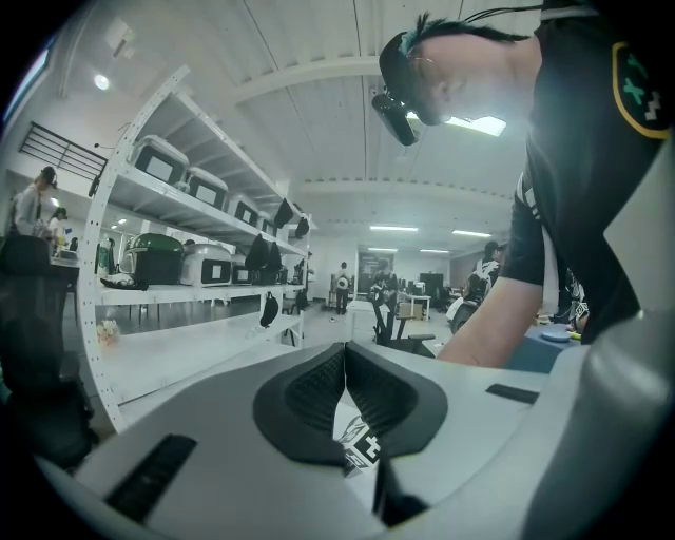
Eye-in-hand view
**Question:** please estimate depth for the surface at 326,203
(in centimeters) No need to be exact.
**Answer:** The surface at 326,203 sits about 335 cm away.

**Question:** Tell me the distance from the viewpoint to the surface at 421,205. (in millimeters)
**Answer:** 3031 mm, roughly.

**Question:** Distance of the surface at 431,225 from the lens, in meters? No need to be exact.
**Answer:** About 3.99 m from the camera.

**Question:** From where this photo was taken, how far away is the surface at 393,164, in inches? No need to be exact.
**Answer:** The camera is 79 in from the surface at 393,164.

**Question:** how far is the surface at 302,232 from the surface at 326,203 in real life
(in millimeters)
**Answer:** I get 1960 mm.

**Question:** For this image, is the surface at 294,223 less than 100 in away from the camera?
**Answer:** yep

